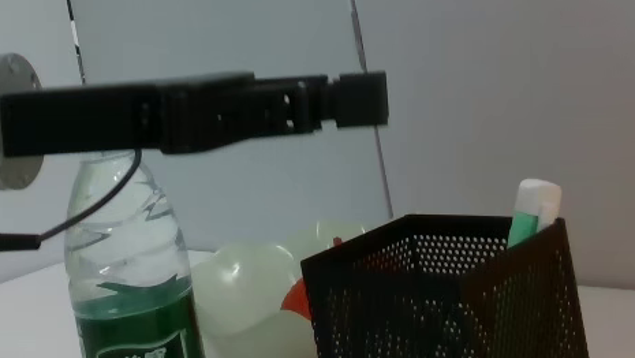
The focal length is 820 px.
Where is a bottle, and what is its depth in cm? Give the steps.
Pixel: (134, 294)
Edges: (70, 293), (190, 272)
Apparent span = sqrt((190 - 70)**2 + (293 - 272)**2) = 122 px
Actual span ~ 5.8 cm
Distance = focal length * actual span / apparent span = 820 * 5.8 / 122 = 39.0 cm
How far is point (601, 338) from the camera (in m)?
0.47
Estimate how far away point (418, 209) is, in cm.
66.1
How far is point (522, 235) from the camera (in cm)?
30.7
